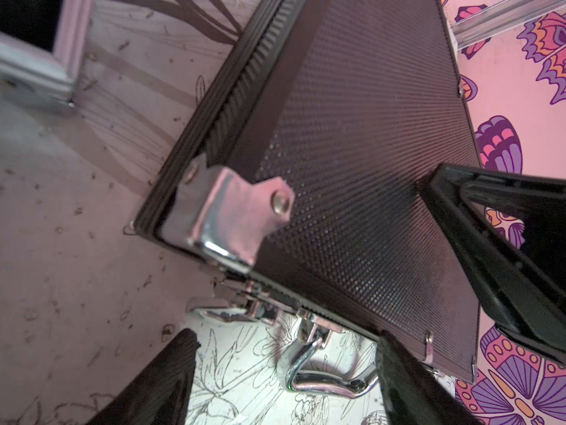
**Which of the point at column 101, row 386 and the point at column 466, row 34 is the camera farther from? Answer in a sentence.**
That's the point at column 466, row 34.

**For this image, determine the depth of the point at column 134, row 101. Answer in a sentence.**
It's about 0.091 m away.

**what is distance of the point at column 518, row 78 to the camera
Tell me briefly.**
0.420 m.

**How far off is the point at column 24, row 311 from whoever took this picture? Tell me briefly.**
Depth: 0.072 m.

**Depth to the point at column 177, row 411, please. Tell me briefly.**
Around 0.083 m.

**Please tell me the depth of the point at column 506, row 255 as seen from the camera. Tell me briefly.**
Around 0.100 m.

